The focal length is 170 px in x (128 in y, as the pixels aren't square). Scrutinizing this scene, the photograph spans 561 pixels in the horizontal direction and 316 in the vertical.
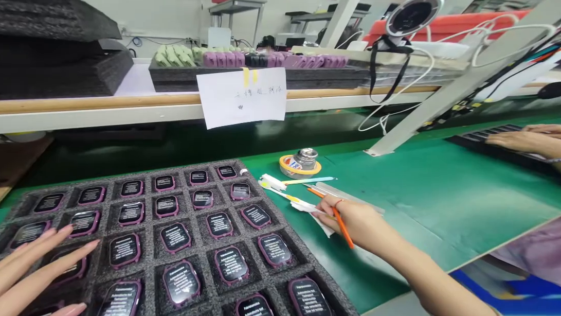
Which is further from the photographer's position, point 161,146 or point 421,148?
point 421,148

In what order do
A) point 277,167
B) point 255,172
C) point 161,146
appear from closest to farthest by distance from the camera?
point 255,172
point 277,167
point 161,146

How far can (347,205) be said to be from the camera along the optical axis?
12.51 inches

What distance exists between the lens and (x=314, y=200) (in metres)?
0.412

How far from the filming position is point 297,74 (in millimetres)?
283

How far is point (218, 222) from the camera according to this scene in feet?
0.840

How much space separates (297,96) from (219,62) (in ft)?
0.484

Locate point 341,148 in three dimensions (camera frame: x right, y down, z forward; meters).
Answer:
(0.195, -0.046, 0.683)

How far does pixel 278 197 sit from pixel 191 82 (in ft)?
1.077

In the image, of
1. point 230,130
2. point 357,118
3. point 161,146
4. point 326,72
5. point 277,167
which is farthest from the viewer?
point 357,118

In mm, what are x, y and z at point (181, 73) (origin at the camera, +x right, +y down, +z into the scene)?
(-126, -149, 188)

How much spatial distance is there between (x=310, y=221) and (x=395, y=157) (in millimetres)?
442

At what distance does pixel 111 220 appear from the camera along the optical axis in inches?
7.96

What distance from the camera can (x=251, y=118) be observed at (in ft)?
0.921

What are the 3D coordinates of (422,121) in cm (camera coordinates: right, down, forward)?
(34.2, -12.6, 57.7)

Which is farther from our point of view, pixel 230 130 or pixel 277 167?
pixel 230 130

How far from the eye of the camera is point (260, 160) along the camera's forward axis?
20.55 inches

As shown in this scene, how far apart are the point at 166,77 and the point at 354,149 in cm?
63.1

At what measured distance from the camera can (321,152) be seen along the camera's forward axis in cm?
61.8

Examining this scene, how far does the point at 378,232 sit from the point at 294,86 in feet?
1.044

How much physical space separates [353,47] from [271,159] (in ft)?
1.836

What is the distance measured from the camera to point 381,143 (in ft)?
2.094

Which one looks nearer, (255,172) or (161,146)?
(255,172)
